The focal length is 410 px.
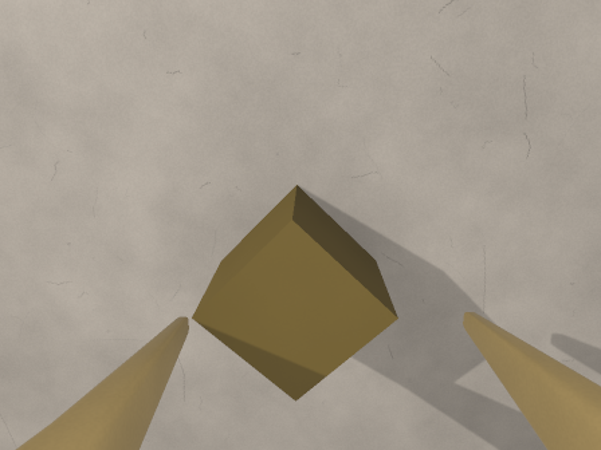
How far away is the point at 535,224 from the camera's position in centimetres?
17.9

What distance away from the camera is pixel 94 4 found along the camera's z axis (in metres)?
0.155

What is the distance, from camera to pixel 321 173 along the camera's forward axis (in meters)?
0.174

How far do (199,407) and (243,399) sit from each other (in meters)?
0.025

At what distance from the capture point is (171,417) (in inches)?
8.54

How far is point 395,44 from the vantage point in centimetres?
15.7

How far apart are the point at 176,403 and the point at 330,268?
138 millimetres

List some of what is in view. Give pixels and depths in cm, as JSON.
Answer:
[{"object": "cube", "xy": [297, 296], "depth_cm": 13.6}]

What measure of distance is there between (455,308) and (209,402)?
0.134 metres

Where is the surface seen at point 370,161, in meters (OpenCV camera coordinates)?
(0.029, -0.027, 0.172)

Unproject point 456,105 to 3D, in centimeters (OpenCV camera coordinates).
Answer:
(6.2, -4.8, 16.4)

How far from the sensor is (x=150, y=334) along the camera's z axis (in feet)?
0.658

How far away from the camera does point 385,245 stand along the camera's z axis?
0.183 meters

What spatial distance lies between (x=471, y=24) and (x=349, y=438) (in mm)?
205

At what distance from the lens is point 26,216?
0.599 feet
